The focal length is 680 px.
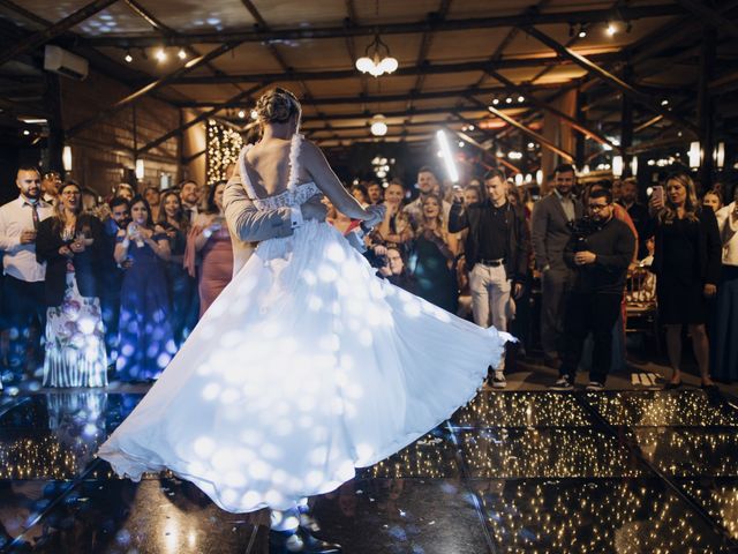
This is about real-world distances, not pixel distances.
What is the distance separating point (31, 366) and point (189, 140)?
11.3 m

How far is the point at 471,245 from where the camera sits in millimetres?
6078

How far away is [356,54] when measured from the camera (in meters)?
12.0

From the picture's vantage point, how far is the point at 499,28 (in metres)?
10.8

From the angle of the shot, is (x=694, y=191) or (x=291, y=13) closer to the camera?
(x=694, y=191)

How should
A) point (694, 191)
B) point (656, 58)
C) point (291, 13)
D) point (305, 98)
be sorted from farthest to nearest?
1. point (305, 98)
2. point (656, 58)
3. point (291, 13)
4. point (694, 191)

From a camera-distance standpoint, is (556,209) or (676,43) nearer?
(556,209)

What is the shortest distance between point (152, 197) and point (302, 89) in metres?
7.91

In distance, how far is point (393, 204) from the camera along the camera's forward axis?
632 centimetres

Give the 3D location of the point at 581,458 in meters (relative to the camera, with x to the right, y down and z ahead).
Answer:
(1.30, 1.11, 4.17)

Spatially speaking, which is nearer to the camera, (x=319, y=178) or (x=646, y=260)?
(x=319, y=178)

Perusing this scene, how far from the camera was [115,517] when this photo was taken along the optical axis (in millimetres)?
3385

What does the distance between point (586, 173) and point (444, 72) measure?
537cm

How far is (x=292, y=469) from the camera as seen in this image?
2.61 m

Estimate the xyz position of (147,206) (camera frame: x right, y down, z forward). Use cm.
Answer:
(-208, -66, 639)

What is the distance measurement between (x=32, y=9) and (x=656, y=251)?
7978 mm

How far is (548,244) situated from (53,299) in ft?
14.7

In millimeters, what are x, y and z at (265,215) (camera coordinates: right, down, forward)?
(-441, -264, 2918)

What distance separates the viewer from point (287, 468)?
2604 mm

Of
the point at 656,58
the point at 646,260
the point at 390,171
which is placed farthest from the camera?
the point at 390,171

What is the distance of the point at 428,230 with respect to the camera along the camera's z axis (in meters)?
6.04

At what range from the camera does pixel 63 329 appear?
6066 mm

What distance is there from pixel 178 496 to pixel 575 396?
3.36m
